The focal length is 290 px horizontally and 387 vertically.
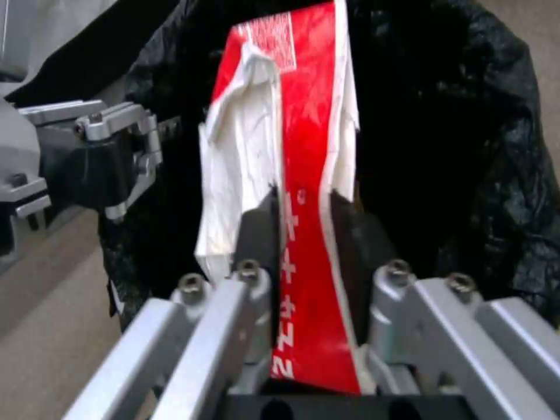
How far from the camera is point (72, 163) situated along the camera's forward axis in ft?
0.46

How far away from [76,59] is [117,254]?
0.43 meters

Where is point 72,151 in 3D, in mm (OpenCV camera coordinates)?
(-103, -22, 139)

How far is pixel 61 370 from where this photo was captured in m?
0.49

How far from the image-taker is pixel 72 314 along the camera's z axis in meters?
0.53

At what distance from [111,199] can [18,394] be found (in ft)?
1.74

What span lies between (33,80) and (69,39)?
0.07m

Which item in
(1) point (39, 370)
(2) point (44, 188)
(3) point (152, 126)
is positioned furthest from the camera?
(1) point (39, 370)

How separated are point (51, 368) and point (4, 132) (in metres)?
0.52

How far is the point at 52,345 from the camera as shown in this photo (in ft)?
1.67

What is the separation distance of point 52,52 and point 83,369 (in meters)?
0.39

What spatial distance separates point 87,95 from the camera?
52.3 centimetres

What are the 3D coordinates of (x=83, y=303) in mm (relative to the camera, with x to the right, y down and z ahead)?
(-381, 134, 542)

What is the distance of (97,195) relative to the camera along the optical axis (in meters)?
0.15

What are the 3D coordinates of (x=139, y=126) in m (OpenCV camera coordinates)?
(-0.085, -0.038, 0.169)

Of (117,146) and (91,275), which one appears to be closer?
(117,146)

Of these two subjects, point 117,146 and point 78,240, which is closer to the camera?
point 117,146

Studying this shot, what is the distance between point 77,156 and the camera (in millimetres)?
139

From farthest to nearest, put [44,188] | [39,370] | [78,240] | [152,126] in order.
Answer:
[78,240], [39,370], [152,126], [44,188]

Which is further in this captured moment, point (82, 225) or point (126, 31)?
point (82, 225)

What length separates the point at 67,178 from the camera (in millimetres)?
141

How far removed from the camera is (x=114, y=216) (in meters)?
0.16

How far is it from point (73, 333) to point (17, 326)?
112 millimetres
